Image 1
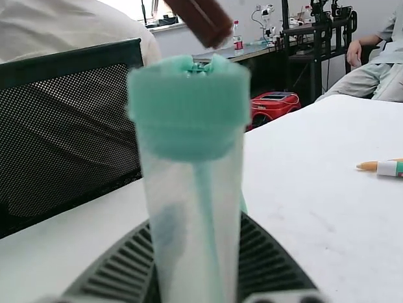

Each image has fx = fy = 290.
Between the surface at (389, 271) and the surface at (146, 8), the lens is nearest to the surface at (389, 271).
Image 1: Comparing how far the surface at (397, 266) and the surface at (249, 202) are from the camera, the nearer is the surface at (397, 266).
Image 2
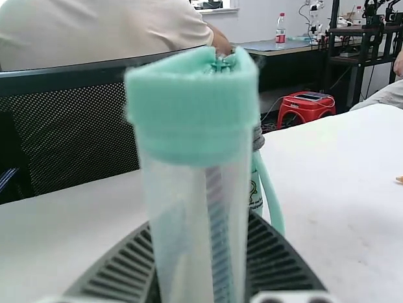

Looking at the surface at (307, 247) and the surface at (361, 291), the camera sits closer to the surface at (361, 291).
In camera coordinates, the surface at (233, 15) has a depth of 2.366 m.
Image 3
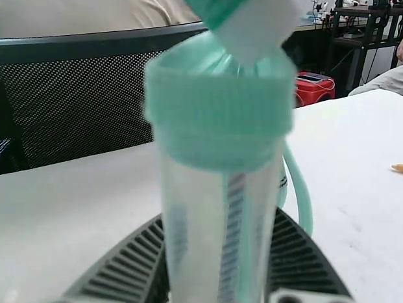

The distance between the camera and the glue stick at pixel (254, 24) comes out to 0.106 m.
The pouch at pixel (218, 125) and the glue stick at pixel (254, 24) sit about 0.038 m from each other.
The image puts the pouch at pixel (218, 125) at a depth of 0.108 m.
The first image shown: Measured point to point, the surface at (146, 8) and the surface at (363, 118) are 2.198 m apart.
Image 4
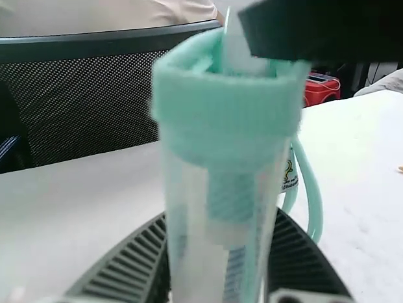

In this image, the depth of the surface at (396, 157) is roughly 0.411 m.
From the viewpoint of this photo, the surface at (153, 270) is 0.091 m away.
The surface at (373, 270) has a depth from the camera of 0.254 m.
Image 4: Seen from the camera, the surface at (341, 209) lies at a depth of 0.325 m.
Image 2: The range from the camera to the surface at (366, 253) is 0.280 m.
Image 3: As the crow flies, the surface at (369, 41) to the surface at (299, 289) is 1.988 m.
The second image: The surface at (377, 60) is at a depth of 1.749 m.
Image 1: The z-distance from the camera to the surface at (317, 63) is 1.879 m.
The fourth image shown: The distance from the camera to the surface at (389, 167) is 0.390 m.
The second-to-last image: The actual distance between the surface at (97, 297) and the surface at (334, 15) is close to 2.160 m.
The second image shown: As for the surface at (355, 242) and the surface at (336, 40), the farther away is the surface at (336, 40).
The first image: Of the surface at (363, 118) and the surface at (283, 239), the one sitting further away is the surface at (363, 118).
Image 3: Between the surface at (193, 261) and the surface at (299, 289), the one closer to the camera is the surface at (299, 289).
